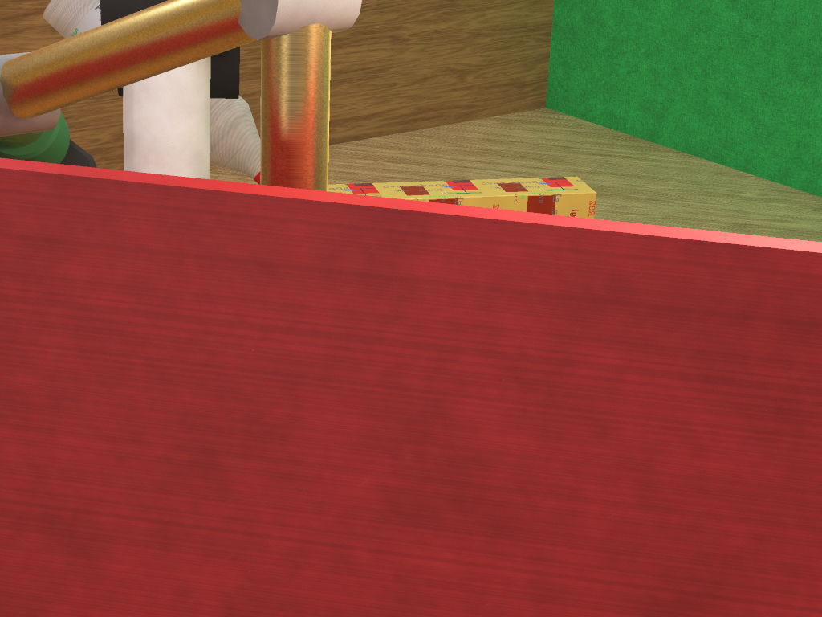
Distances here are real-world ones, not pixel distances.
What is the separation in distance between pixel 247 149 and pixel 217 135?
4.1 cm

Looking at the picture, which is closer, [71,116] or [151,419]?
[151,419]

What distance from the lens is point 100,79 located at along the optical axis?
1.178 meters

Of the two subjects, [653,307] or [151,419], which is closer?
[653,307]

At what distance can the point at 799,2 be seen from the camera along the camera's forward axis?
515.3 centimetres

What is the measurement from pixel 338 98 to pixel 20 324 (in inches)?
174.20

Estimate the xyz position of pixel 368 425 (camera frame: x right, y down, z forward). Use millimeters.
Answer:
(-27, 74, 1076)

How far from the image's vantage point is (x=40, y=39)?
472.1 centimetres

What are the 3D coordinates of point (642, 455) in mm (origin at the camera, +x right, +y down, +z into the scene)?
(143, 91, 1049)

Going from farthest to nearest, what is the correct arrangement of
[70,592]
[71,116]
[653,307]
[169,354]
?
[71,116]
[70,592]
[169,354]
[653,307]

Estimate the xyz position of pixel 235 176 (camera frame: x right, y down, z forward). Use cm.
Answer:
(-52.9, -39.8, 514.0)

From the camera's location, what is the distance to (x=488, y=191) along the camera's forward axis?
5.456ft

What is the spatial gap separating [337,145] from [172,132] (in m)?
3.909

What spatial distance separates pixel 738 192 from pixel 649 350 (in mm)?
4319

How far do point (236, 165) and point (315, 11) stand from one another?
0.865m

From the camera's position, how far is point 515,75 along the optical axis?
5.948 meters

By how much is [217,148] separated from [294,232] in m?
0.893

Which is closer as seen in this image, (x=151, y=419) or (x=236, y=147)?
(x=151, y=419)

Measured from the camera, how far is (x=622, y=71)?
5.770 meters

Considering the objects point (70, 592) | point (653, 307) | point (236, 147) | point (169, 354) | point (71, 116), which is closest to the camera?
point (653, 307)

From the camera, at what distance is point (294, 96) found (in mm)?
1099

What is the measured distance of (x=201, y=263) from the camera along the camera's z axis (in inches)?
41.65

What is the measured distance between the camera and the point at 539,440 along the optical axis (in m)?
1.058
